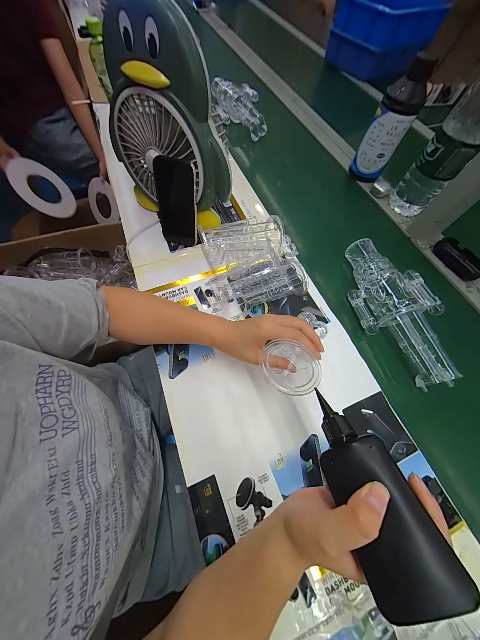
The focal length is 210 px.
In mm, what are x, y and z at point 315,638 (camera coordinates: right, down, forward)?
(86, 365, 240)

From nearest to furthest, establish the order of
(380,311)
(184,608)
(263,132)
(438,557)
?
1. (438,557)
2. (184,608)
3. (380,311)
4. (263,132)

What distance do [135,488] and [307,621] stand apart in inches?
10.27

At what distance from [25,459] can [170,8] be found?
1.635 ft

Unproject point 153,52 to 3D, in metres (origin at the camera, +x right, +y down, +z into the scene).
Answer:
(-0.115, -0.355, 0.278)

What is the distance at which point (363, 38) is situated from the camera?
2.493ft

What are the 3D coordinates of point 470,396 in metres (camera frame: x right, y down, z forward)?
(0.539, 0.179, 0.490)

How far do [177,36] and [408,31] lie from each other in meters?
1.109

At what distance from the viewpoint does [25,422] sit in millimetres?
197

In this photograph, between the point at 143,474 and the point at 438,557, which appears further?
the point at 143,474

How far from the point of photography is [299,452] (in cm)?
31.3

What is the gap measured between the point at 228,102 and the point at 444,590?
102.3 centimetres

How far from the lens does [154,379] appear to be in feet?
1.529

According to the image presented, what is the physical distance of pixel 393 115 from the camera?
45.2 centimetres

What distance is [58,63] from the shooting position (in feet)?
2.702

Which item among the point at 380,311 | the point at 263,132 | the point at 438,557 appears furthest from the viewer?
the point at 263,132

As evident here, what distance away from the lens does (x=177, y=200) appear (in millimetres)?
455

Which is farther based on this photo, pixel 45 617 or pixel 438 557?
pixel 45 617

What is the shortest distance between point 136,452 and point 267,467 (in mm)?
213

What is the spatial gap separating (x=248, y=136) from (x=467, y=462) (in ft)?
3.360

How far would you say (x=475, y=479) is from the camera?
428mm

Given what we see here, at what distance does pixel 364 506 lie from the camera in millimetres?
142

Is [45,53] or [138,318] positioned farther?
[45,53]
